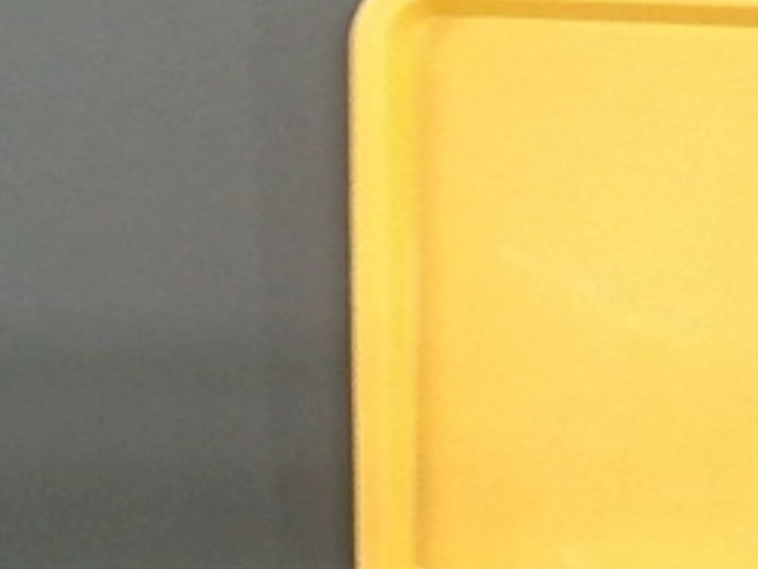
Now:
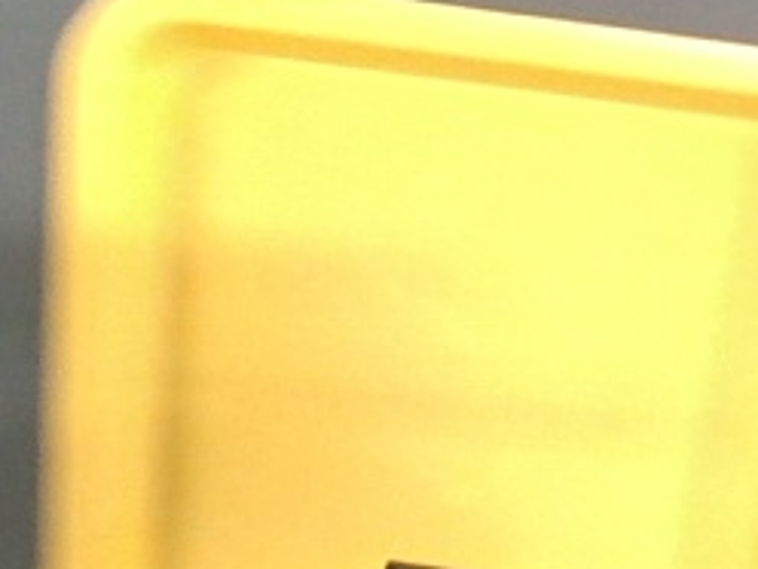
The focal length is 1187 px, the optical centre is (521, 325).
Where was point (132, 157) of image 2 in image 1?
[396, 93]
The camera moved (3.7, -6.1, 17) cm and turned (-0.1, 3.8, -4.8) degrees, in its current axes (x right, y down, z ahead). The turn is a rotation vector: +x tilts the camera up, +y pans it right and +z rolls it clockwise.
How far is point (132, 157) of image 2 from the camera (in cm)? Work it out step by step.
In image 1: (396, 93)
Lens distortion: small
Corrected for the turn = (396, 93) rotated by (0.1, -3.8, 4.8) degrees = (336, 76)
Disparity in x = 336 - 132 = 204 px
Pixels from centre = 336 - 521 = -185 px
Depth = (focal length * move right - pixels from centre * move ahead) / disparity = (1187 * 3.7 - (-185) * 17) / 204 = (4391.9 - (-3145)) / 204 = 7536.9 / 204 = 36.9 cm
